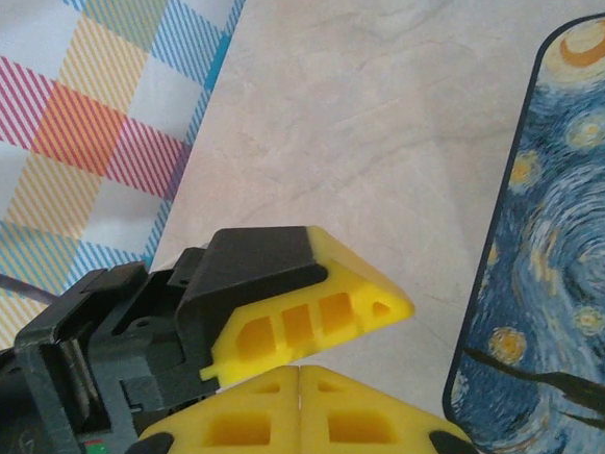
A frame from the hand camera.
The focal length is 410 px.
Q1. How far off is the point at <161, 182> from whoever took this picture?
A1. about 23.2 inches

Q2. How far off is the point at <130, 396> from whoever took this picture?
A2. about 3.7 inches

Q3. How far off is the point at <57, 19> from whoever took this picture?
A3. about 18.5 inches

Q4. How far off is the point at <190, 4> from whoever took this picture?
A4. about 22.3 inches

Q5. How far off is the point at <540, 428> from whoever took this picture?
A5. about 5.4 inches

